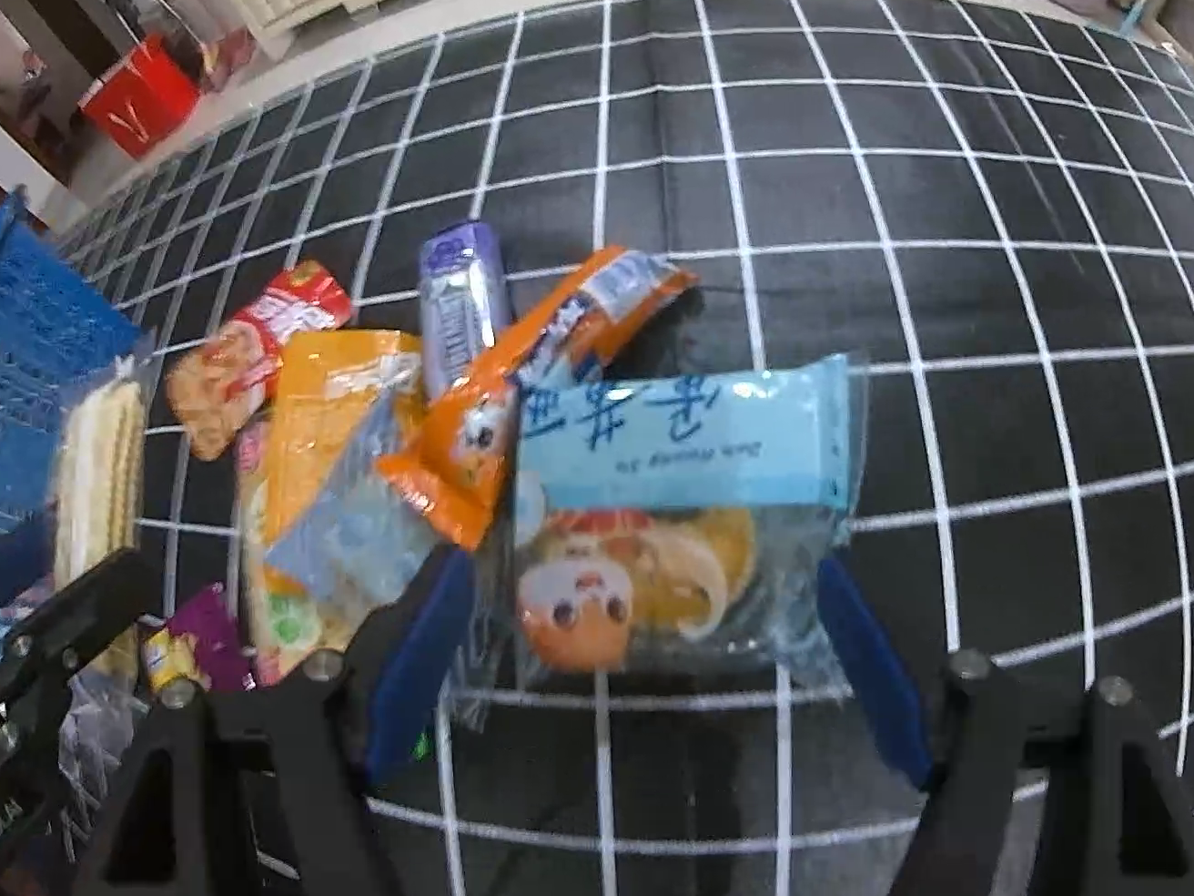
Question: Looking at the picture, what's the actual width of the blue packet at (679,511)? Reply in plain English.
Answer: The blue packet at (679,511): about 8 centimeters.

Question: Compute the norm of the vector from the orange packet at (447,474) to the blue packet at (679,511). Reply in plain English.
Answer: It comes to 6 centimeters.

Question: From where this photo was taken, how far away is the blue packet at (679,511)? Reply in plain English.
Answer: It's about 12 centimeters away.

